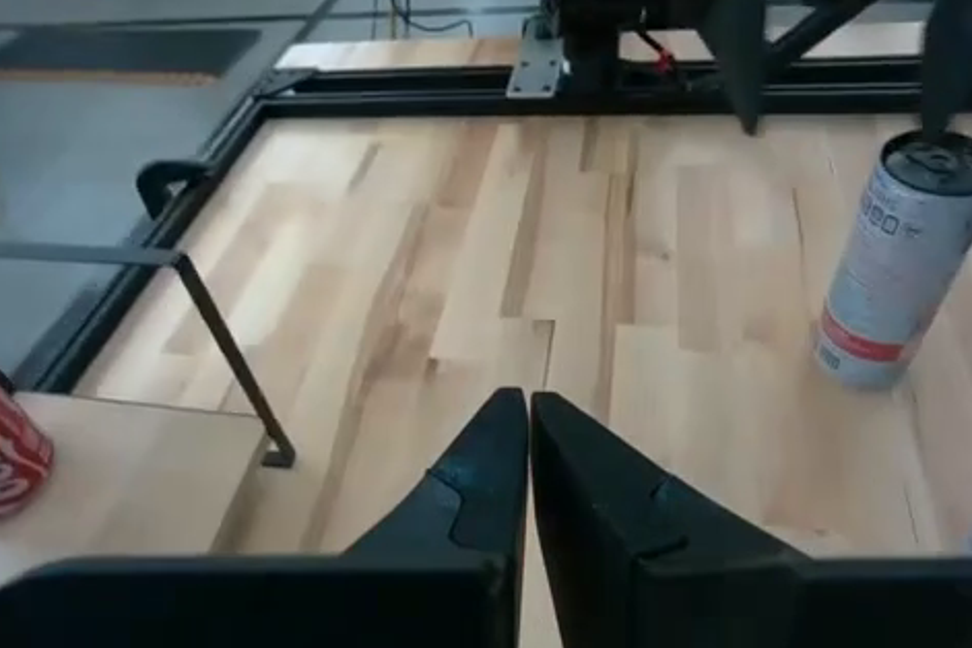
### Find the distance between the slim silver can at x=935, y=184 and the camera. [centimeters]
It's about 32.2 centimeters away.

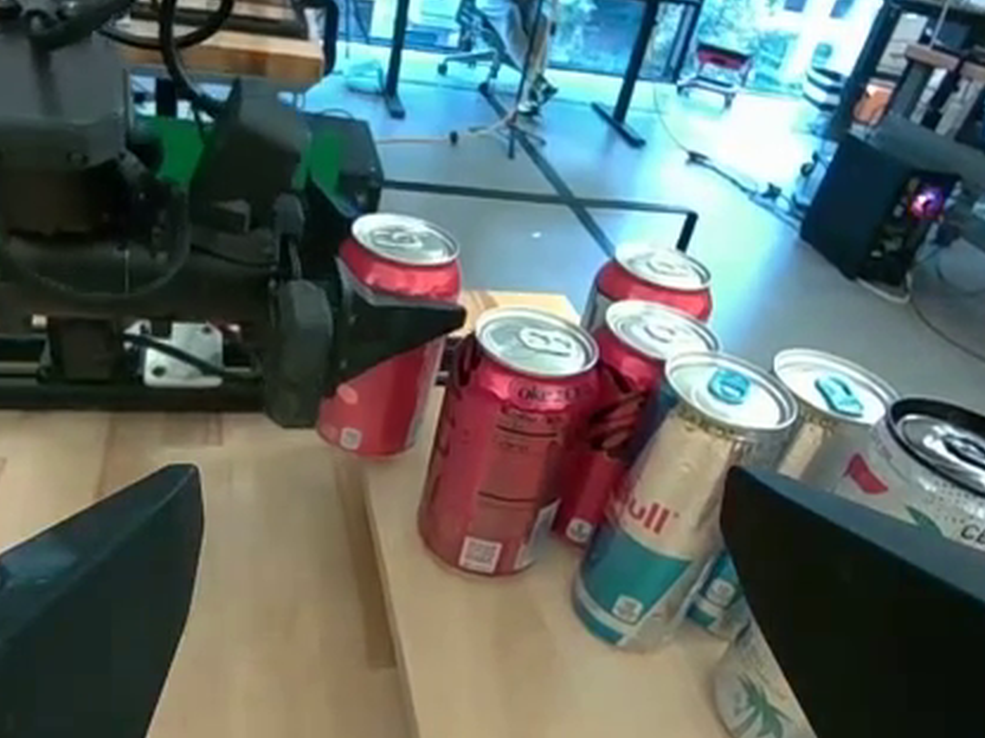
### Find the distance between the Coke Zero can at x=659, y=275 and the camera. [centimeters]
It's about 40.4 centimeters away.

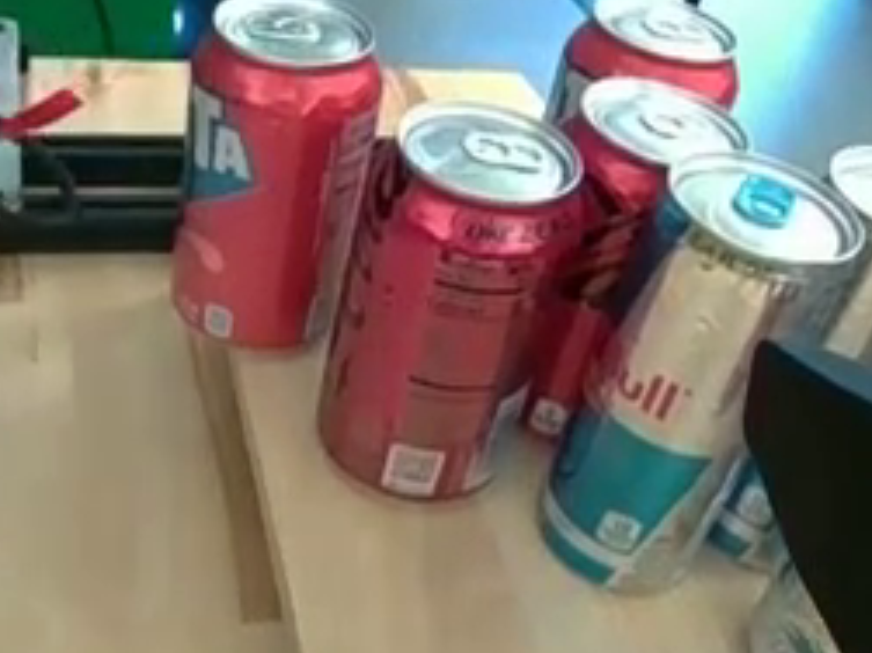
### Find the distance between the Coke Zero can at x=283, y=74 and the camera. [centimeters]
It's about 35.7 centimeters away.

